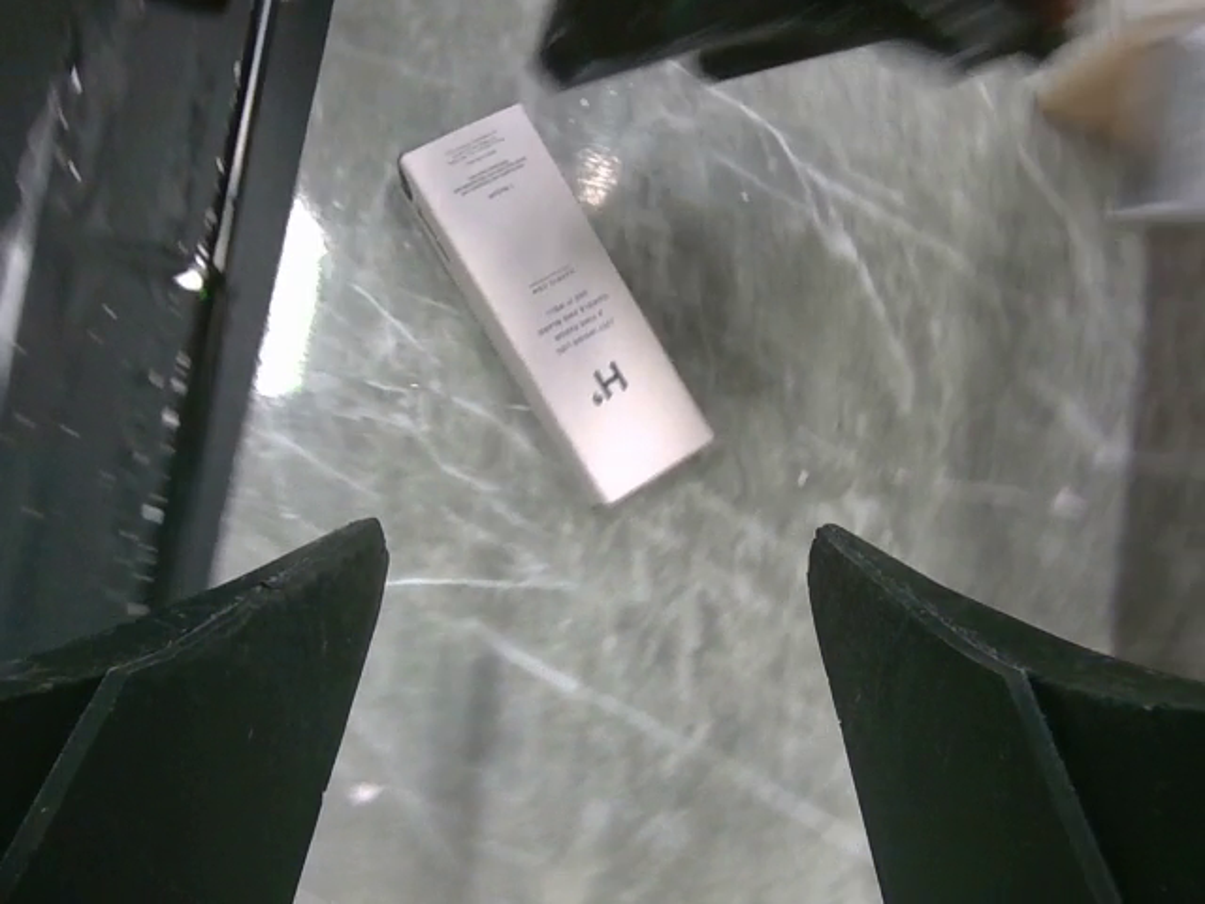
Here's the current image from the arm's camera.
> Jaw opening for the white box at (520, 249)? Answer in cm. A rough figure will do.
6 cm
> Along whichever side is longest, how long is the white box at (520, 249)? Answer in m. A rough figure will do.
0.16 m
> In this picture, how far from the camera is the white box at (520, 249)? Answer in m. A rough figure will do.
0.30 m
